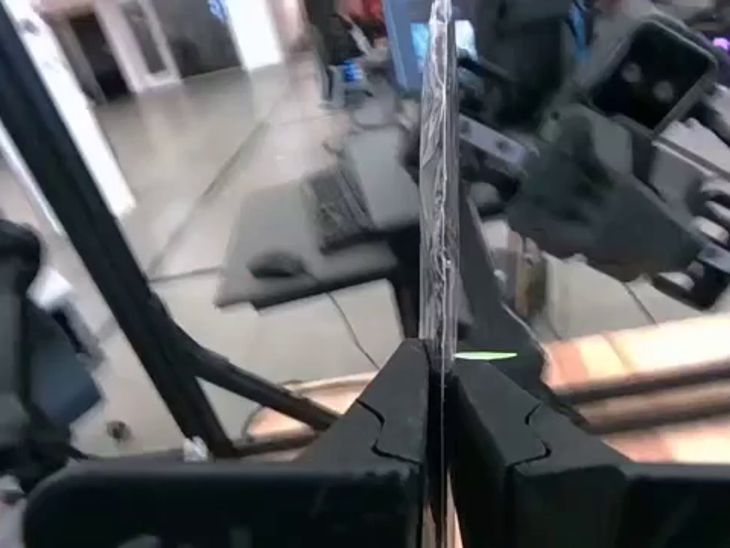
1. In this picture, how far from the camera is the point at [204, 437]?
59.2 cm.
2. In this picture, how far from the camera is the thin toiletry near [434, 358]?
9.5 cm.
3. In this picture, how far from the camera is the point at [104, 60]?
504.3 cm.
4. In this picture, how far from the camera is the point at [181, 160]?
485.8 cm.
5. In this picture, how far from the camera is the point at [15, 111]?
39.8 cm.
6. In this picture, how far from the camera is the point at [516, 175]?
23.4 cm.
